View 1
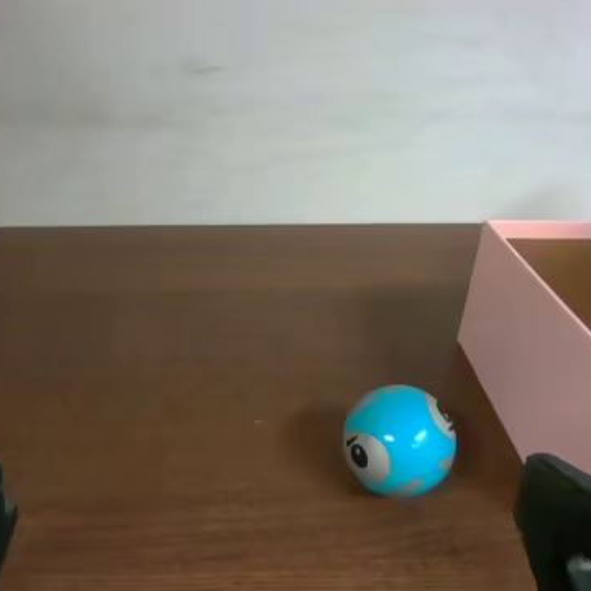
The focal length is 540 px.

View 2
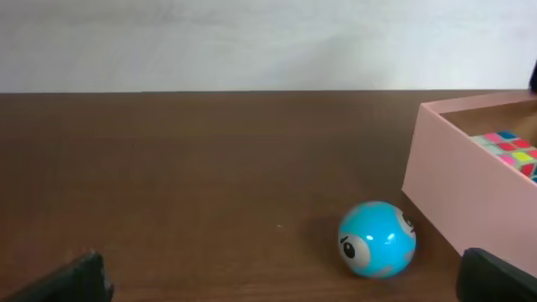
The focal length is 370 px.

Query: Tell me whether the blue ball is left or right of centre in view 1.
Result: right
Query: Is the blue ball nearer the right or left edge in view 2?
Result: right
